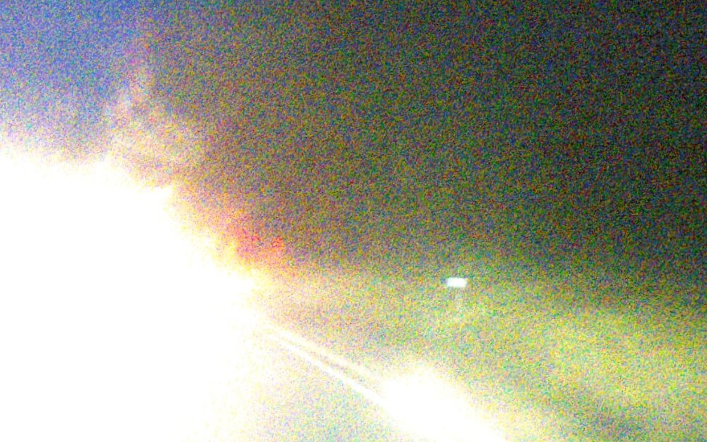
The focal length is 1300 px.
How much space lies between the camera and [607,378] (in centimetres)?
1303

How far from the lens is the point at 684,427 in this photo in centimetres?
1053

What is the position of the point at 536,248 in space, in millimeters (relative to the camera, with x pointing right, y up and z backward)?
(3569, -526, -25782)

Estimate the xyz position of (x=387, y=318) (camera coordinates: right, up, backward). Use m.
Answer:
(0.64, -1.79, -25.01)

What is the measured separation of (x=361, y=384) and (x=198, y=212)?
27.0 ft

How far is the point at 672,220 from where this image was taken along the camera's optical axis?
1859 centimetres

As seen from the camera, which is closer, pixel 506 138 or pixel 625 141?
pixel 625 141

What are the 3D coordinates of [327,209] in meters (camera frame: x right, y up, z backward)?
(-0.97, 0.40, -47.34)

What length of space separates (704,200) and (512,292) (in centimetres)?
528

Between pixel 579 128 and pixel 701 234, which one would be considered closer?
pixel 701 234

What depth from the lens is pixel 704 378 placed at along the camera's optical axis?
37.4 feet

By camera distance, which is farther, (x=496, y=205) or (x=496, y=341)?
(x=496, y=205)

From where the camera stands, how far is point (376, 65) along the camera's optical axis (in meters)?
42.0

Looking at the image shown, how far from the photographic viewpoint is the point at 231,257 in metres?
23.2

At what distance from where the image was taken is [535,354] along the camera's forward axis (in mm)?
15557

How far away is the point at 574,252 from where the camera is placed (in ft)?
78.3

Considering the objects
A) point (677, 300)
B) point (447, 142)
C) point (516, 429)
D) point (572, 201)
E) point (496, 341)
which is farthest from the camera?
point (447, 142)

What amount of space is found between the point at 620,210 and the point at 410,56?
20147mm

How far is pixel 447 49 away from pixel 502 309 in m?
18.1

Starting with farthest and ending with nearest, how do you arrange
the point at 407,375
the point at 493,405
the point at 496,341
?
the point at 496,341 > the point at 407,375 > the point at 493,405

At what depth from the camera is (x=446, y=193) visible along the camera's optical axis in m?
34.2

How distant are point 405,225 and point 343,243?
10.1 meters

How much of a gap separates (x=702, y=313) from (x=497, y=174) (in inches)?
684
